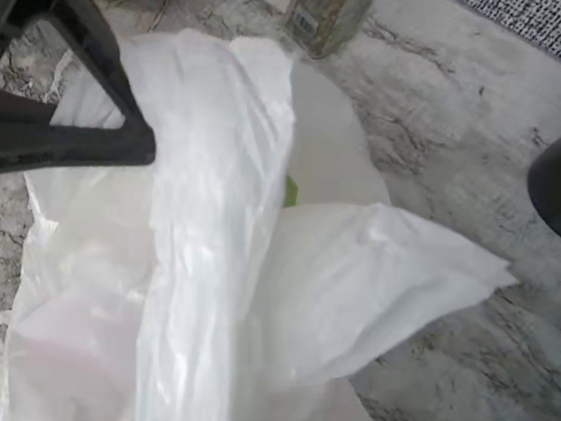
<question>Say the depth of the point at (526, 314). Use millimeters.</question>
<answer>about 425 millimeters</answer>
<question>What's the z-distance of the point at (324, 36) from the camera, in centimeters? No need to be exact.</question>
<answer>about 47 centimeters</answer>
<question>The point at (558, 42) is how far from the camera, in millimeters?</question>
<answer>about 560 millimeters</answer>
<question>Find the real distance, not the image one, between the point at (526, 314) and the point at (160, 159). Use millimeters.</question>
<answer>about 326 millimeters</answer>
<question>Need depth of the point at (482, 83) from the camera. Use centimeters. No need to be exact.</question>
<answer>about 52 centimeters</answer>
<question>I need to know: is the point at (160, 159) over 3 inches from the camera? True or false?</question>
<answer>true</answer>
